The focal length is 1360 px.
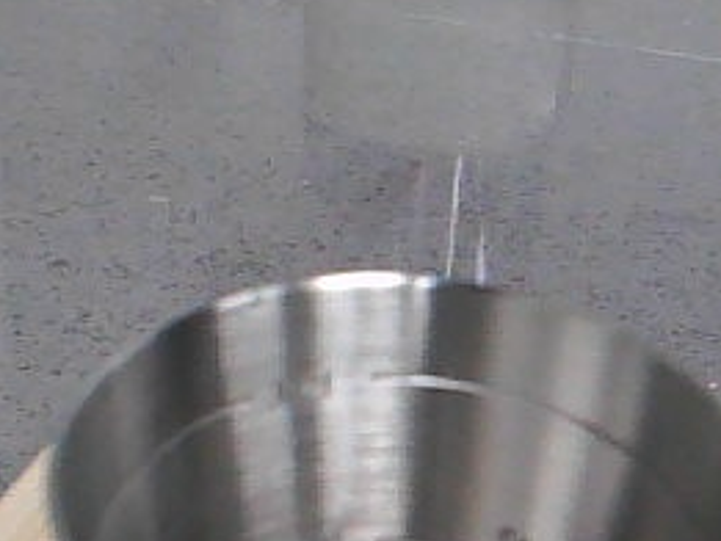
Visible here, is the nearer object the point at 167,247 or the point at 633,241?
the point at 167,247

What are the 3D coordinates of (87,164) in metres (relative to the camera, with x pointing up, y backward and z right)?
(0.042, -0.540, -0.108)

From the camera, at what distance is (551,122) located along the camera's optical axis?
24.52 inches

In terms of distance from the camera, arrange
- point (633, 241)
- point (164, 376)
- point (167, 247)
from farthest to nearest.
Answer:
point (633, 241) > point (167, 247) > point (164, 376)

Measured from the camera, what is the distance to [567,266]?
49.1 cm

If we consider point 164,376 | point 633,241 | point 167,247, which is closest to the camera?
point 164,376

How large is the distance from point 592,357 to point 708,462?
0.02 m

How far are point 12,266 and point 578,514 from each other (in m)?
0.37

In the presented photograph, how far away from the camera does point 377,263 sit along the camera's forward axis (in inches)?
18.97

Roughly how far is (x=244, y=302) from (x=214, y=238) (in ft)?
1.24

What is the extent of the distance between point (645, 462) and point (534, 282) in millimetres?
374

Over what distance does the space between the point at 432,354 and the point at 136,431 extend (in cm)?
2.7

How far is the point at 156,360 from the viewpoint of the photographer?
0.11 metres

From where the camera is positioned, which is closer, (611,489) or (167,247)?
(611,489)

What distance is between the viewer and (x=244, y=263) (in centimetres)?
47.4

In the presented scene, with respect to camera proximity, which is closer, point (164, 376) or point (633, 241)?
point (164, 376)

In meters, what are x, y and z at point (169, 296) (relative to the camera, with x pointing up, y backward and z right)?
(-0.009, -0.450, -0.063)

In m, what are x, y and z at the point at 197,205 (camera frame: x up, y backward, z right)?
(0.024, -0.514, -0.061)

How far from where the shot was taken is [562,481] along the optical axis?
0.375 feet

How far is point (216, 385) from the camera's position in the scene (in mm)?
114

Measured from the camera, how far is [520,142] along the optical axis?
1.964 ft

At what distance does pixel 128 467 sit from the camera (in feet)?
0.35
